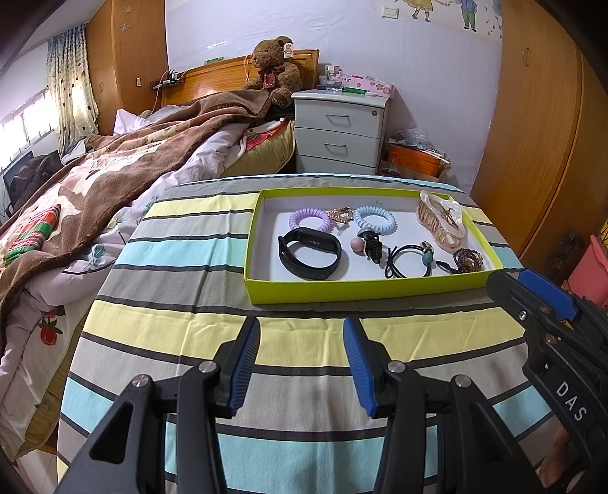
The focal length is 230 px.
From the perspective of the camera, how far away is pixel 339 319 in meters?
0.20

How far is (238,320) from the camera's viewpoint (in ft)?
0.64

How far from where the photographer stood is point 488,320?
183mm

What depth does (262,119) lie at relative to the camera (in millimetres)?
921

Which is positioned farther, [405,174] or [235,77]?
[235,77]

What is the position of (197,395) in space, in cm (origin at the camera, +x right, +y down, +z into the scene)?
(-3.3, 4.3, 6.1)

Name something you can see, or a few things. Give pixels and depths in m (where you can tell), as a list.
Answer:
- purple coil hair tie (310, 219)
- bead bracelet (467, 260)
- brown blanket (95, 182)
- blue coil hair tie (374, 219)
- white nightstand (338, 129): 0.878 m
- striped table (182, 304): 0.204 m

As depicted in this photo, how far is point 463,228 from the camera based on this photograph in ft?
0.77

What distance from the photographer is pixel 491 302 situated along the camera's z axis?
198mm

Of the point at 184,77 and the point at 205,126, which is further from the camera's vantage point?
the point at 184,77

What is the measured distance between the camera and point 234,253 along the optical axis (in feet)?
0.82

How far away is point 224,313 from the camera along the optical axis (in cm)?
19.9

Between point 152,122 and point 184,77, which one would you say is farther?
point 184,77

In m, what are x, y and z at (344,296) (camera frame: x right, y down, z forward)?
(0.039, 0.031, 0.201)

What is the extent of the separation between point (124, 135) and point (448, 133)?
1948mm

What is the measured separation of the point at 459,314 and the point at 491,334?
0.153 feet

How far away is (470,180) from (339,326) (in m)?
1.50

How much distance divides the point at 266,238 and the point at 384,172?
0.96 metres
